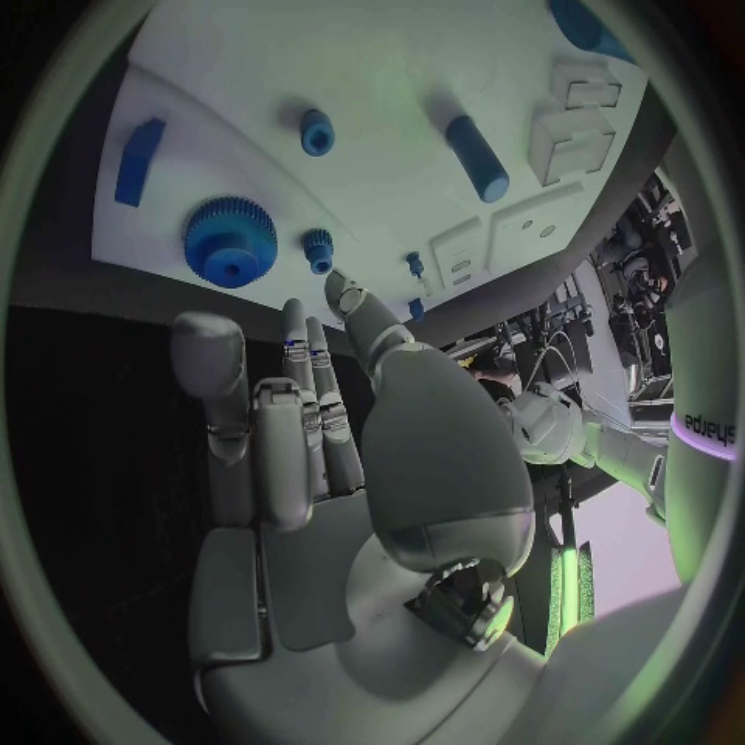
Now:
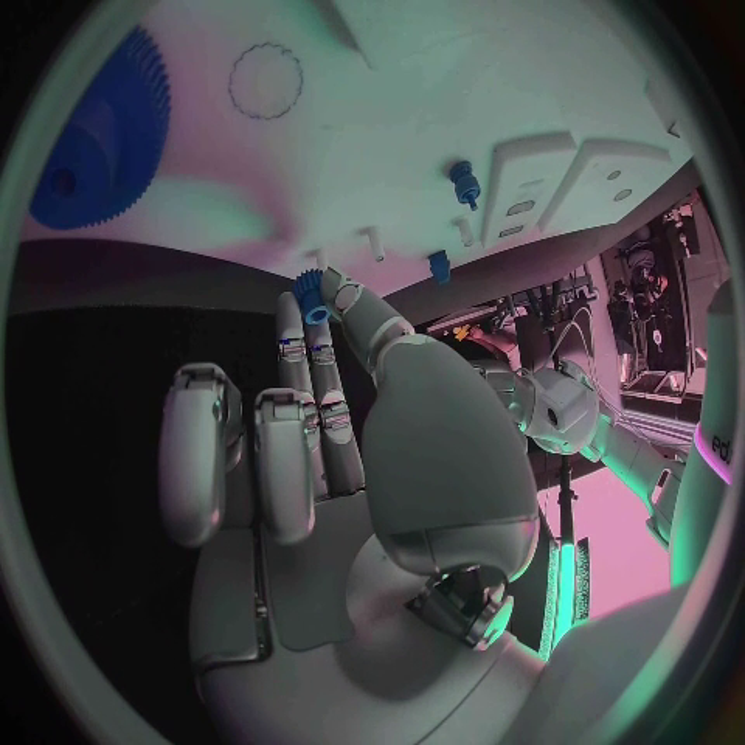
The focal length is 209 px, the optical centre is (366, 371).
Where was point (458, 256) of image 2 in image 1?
[428, 302]
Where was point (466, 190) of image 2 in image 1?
[413, 268]
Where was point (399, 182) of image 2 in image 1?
[377, 268]
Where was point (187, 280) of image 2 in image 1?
[248, 320]
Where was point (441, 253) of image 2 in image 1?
[417, 300]
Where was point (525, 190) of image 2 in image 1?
[458, 255]
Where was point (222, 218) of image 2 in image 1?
[283, 289]
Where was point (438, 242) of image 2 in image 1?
[412, 294]
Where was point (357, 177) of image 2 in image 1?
[354, 270]
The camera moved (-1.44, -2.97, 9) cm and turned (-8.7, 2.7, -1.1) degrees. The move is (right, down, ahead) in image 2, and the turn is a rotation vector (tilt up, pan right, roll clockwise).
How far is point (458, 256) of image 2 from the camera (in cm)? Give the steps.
Match in image 1: (428, 302)
Lens distortion: too large to triangulate
Estimated depth ≈ 21.2 cm
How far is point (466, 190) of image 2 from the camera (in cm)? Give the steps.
Match in image 1: (413, 268)
Lens distortion: too large to triangulate
Estimated depth ≈ 8.8 cm
